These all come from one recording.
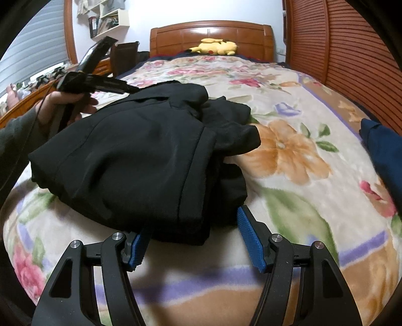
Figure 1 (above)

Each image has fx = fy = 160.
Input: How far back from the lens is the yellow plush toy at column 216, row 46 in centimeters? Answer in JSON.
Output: {"result_cm": 118.0}
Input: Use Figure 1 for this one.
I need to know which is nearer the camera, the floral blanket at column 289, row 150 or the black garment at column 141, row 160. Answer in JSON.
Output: {"result": "black garment"}
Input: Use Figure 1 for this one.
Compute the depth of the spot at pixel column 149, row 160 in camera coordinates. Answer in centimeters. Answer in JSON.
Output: {"result_cm": 10.0}
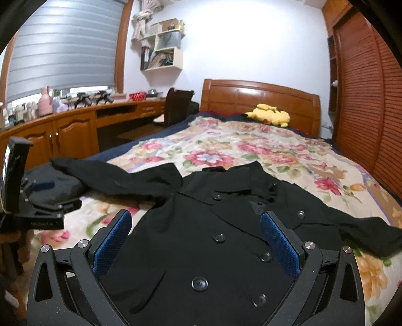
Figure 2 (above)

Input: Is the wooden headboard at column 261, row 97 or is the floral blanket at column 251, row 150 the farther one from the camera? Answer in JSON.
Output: {"result": "wooden headboard"}
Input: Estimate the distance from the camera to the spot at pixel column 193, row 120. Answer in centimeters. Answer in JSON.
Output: {"result_cm": 150.4}
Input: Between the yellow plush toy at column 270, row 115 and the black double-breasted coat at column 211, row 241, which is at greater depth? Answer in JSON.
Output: {"result": "yellow plush toy"}
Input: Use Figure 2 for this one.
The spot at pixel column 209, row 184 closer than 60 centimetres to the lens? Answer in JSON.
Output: {"result": true}
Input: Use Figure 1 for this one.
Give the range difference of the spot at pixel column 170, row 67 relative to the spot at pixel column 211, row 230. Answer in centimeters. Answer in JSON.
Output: {"result_cm": 87.5}
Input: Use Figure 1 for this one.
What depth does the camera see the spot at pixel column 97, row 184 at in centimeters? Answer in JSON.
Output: {"result_cm": 9.1}
